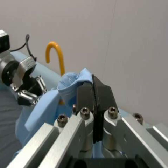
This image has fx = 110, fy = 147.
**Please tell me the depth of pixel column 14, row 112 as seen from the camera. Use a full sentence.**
Along the camera's viewing axis, pixel column 14, row 112 is 997 millimeters out.

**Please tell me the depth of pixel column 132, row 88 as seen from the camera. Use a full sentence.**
Along the camera's viewing axis, pixel column 132, row 88 is 651 millimeters out.

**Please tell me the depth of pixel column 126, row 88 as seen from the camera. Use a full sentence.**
Along the camera's viewing axis, pixel column 126, row 88 is 669 millimeters out.

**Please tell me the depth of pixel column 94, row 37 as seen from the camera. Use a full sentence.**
Along the camera's viewing axis, pixel column 94, row 37 is 722 millimeters out.

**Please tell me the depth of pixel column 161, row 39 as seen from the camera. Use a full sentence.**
Along the camera's viewing axis, pixel column 161, row 39 is 544 millimeters out.

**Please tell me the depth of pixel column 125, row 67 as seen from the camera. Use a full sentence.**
Along the camera's viewing axis, pixel column 125, row 67 is 658 millimeters out.

